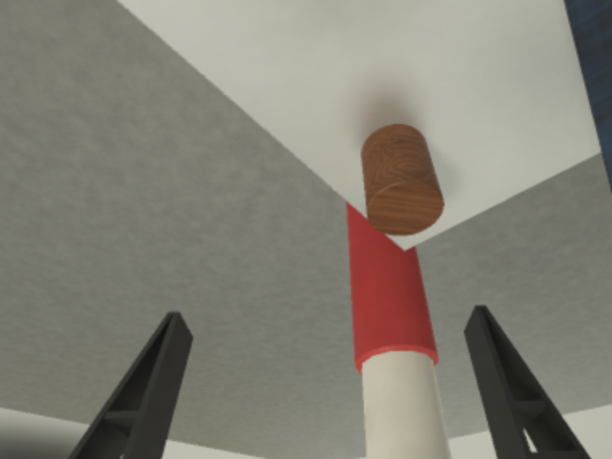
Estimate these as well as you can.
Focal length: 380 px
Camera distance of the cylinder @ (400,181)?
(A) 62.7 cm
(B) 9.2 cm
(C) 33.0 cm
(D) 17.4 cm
D
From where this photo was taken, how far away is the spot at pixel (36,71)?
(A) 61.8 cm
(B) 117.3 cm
B
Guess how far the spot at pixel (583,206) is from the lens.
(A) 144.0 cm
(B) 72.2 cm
A
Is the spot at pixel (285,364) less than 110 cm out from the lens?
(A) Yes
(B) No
B
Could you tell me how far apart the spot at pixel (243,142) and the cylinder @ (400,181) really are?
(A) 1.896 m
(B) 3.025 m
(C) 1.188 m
C
